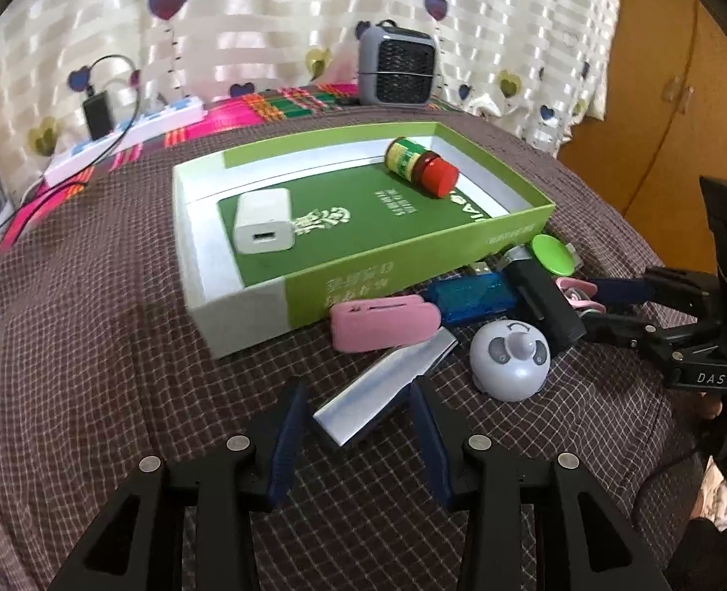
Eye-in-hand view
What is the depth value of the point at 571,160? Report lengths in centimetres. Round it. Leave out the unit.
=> 78
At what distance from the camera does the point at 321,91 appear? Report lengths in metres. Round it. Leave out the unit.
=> 0.44
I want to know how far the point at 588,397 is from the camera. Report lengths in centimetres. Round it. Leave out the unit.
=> 13
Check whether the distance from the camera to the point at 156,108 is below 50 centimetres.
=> Yes
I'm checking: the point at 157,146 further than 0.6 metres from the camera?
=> No
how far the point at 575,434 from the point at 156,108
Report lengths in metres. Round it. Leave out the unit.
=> 0.55
